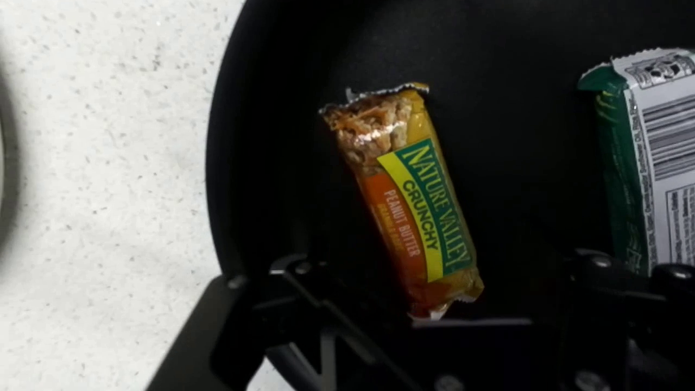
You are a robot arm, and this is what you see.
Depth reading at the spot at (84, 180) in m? 0.218 m
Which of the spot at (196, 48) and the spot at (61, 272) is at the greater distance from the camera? The spot at (61, 272)
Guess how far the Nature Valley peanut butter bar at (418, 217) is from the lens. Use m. 0.184 m
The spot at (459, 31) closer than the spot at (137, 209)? Yep
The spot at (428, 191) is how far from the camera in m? 0.180 m
